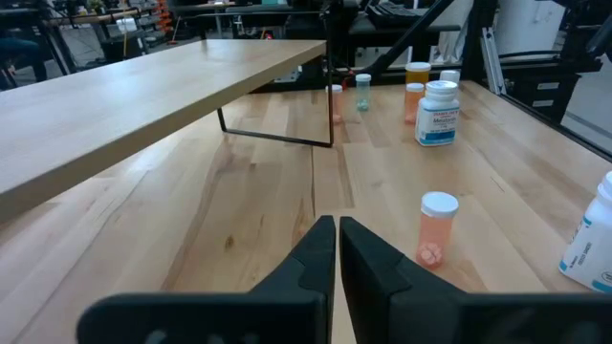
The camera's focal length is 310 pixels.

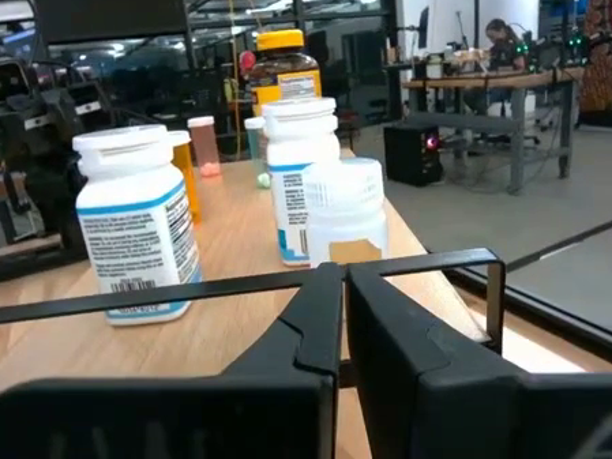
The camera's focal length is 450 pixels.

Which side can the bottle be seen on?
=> left
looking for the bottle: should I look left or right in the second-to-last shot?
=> right
